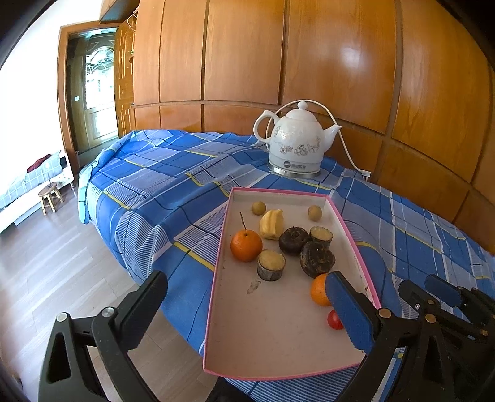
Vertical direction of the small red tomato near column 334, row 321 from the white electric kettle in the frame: down
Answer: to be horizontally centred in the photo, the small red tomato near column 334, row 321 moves left.
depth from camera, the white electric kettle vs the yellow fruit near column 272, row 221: farther
